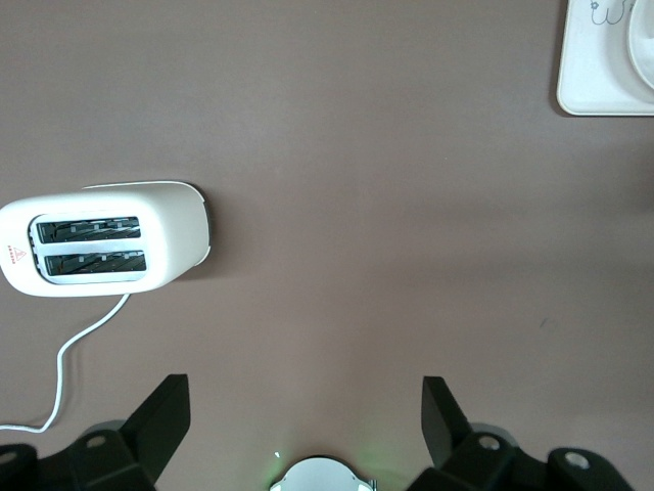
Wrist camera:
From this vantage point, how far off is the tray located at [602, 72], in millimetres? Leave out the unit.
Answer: 559
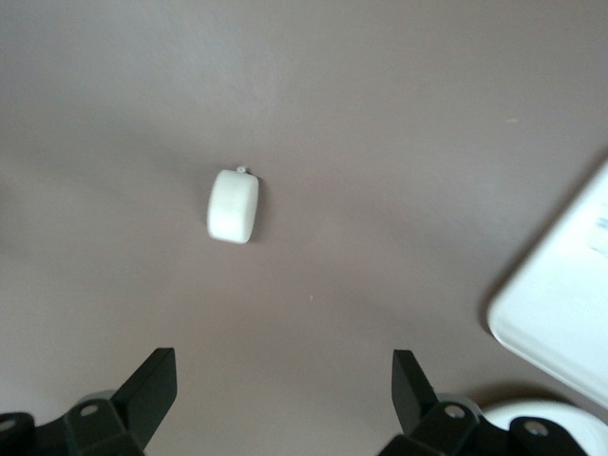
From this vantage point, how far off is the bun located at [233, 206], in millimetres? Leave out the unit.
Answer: 309
